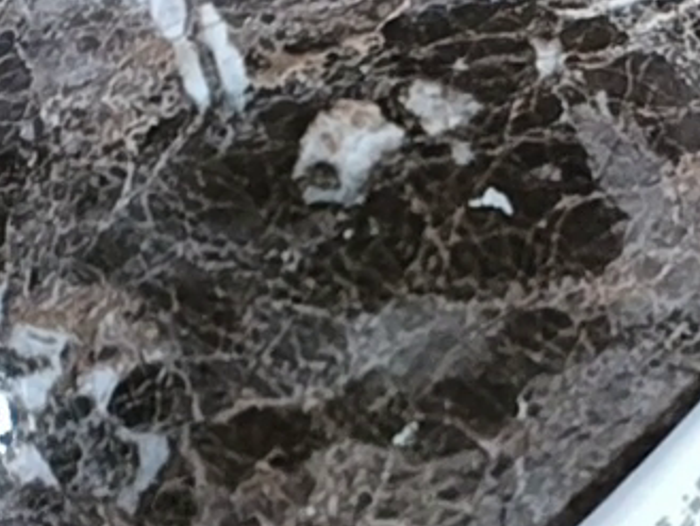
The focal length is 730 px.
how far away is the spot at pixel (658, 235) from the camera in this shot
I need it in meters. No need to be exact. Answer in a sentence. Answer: The range from the camera to the spot at pixel (658, 235) is 0.11 meters.
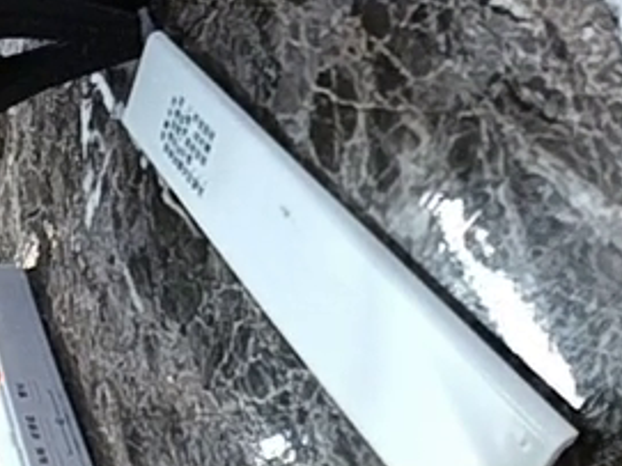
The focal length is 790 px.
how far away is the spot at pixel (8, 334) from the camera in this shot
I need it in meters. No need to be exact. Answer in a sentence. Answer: The range from the camera to the spot at pixel (8, 334) is 0.26 meters.
